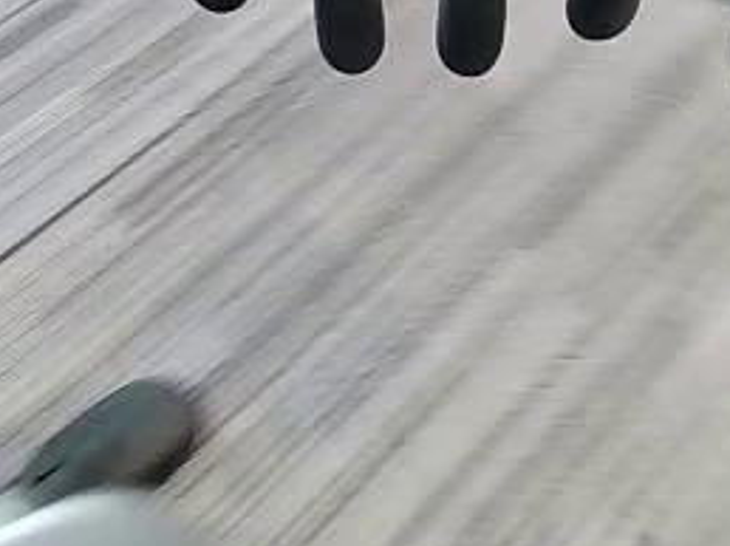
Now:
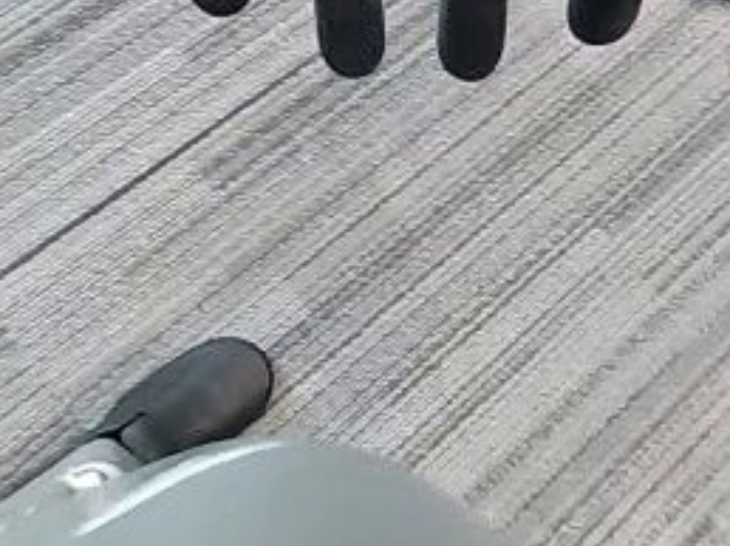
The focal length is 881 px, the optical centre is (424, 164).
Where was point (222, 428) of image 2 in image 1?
[146, 474]
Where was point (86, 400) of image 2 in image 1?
[0, 454]
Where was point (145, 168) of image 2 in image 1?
[57, 210]
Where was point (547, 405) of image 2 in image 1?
[482, 428]
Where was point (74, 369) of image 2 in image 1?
out of view
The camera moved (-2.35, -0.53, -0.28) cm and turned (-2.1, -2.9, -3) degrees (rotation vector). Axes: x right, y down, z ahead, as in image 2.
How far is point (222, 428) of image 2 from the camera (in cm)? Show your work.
Match in image 1: (146, 474)
Lens distortion: small
Without the rotation = (146, 474) rotated by (2.1, 2.9, 3) degrees = (183, 421)
Shift in x = 183 − 222 = -39 px
Pixels from centre = 183 − 424 = -241 px
Depth = (focal length × move right − pixels from centre × move ahead) ÷ shift = (881 × (-2.35) − (-241) × (-0.28)) ÷ (-39) = (-2070.35 − 67.48) ÷ (-39) = -2137.83 ÷ (-39) = 54.8 cm
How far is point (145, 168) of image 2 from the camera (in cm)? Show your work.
Match in image 1: (57, 210)
Lens distortion: small
Without the rotation = (57, 210) rotated by (2.1, 2.9, 3) degrees = (108, 159)
Shift in x = 108 − 145 = -37 px
Pixels from centre = 108 − 424 = -316 px
Depth = (focal length × move right − pixels from centre × move ahead) ÷ shift = (881 × (-2.35) − (-316) × (-0.28)) ÷ (-37) = (-2070.35 − 88.48) ÷ (-37) = -2158.83 ÷ (-37) = 58.3 cm
